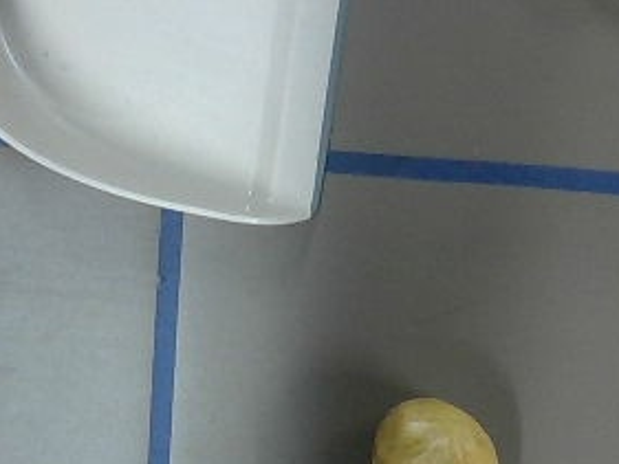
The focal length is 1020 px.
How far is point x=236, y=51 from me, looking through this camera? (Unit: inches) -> approx. 17.1 in
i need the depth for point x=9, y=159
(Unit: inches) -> approx. 18.1 in
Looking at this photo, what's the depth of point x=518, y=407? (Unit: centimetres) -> approx. 46.1 cm
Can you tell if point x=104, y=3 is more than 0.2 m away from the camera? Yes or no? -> yes
